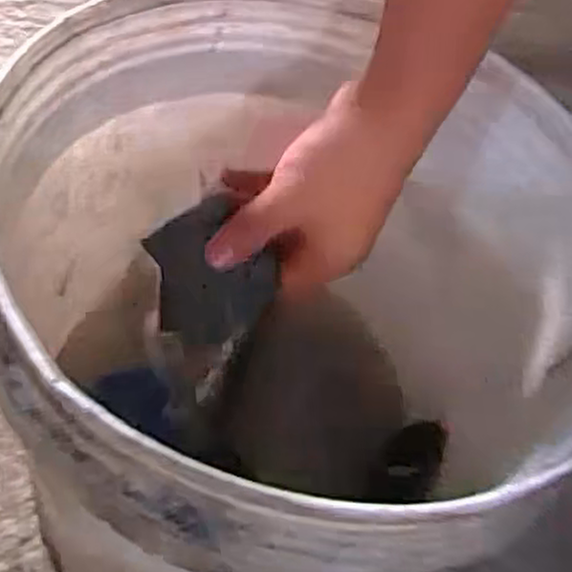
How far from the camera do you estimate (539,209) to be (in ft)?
1.302

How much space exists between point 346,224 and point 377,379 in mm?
197

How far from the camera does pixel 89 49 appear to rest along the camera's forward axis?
35.7 cm

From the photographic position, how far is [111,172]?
0.446 meters

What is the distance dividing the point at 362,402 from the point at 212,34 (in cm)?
27.2

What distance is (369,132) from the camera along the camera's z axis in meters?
0.349

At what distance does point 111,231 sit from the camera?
0.489 m

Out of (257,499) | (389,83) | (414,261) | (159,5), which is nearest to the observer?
(257,499)

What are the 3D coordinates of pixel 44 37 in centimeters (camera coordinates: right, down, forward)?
(-11.4, -11.7, 32.5)

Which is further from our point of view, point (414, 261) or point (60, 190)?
point (414, 261)

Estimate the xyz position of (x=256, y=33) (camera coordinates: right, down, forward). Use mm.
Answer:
(-17, -147, 410)

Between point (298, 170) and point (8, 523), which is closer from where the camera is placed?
point (298, 170)

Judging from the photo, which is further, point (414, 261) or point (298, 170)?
point (414, 261)

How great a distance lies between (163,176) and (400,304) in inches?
7.29

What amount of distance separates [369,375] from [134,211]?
20.1 centimetres

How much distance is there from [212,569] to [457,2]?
24.7cm

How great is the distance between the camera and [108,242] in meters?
0.494

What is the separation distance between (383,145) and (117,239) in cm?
22.3

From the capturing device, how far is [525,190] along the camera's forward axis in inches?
15.93

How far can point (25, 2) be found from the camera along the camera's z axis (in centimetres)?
80.6

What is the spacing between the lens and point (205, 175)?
1.650 ft

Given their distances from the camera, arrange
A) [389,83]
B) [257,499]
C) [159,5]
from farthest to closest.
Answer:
[159,5], [389,83], [257,499]

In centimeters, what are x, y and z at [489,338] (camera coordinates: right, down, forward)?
(11.8, 2.8, 45.5)
